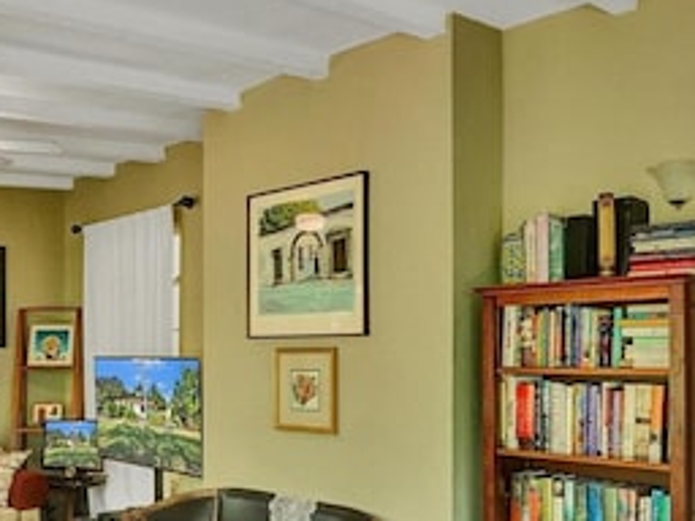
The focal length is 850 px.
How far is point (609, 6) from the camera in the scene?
3294 mm

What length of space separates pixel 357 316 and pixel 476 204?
2.24 feet

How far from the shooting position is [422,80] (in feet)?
11.7

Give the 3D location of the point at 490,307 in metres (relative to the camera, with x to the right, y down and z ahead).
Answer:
(0.52, 0.19, 3.31)

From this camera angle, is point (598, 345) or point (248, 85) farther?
point (248, 85)

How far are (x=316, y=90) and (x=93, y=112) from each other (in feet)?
3.92

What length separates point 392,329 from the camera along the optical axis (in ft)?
11.8

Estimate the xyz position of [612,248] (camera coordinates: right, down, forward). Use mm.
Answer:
(910, -29, 3157)

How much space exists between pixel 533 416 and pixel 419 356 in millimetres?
510

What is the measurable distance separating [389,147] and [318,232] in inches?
20.3

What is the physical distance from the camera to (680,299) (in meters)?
2.86

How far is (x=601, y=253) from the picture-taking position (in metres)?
3.18

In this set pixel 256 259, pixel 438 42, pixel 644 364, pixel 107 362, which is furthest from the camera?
pixel 107 362

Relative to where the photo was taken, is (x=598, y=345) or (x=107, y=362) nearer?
(x=598, y=345)

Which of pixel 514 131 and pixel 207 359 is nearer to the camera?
pixel 514 131

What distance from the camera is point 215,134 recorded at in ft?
14.9

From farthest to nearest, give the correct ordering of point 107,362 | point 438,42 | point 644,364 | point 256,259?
point 107,362, point 256,259, point 438,42, point 644,364

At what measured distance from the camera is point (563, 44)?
3536mm

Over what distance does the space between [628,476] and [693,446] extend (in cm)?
37

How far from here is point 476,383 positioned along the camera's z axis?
3486 millimetres

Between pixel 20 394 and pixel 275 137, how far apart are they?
3018 mm

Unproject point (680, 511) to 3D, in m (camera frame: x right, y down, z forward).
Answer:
(1.05, 0.81, 2.81)

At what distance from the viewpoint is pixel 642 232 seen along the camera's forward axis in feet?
10.0
